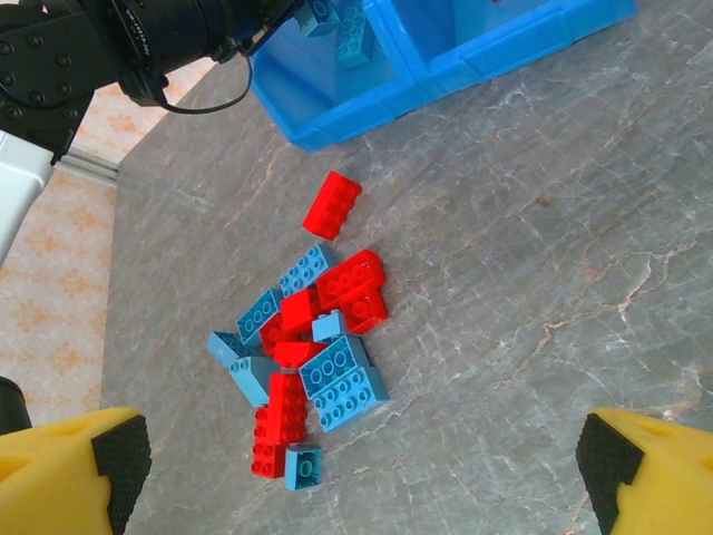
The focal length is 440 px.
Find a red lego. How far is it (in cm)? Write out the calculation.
Pixel: (338, 194)
Edges: (317, 234), (346, 179)
Size in the image = sqrt((346 - 317)**2 + (234 - 179)**2) = 62 px
True size ~ 6.1 cm
Distance from the camera = focal length * true size / size in the image = 440 * 6.1 / 62 = 43.3 cm
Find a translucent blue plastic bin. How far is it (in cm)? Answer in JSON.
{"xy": [439, 47], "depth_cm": 36.8}
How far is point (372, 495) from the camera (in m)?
0.359
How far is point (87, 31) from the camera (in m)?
0.234
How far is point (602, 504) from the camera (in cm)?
8.6
